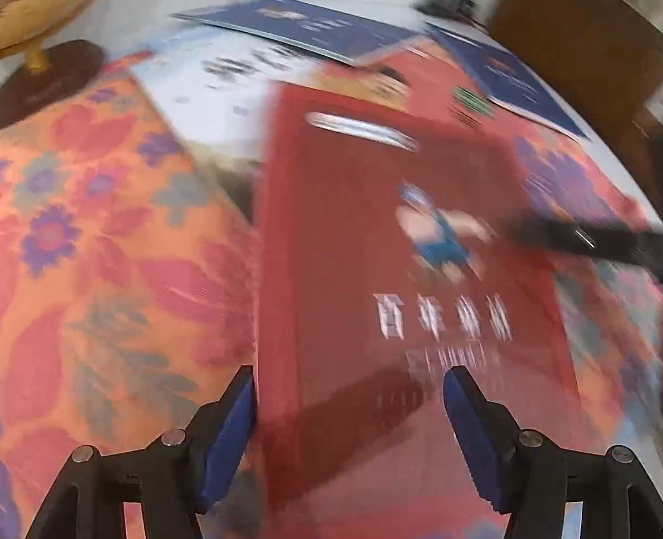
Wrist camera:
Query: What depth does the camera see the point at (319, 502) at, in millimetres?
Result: 98 millimetres.
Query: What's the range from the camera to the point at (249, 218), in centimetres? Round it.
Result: 15 centimetres.
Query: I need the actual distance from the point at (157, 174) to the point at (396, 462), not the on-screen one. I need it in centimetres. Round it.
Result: 18 centimetres.
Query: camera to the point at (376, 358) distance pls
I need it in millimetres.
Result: 127 millimetres.
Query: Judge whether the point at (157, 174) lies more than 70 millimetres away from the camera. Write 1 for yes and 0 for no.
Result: 1
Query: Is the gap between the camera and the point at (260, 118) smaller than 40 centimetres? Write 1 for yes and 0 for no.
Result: 1
